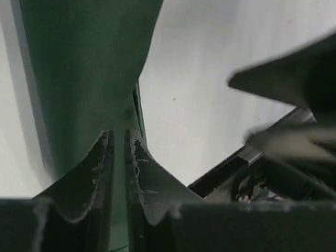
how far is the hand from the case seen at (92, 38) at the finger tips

58 mm

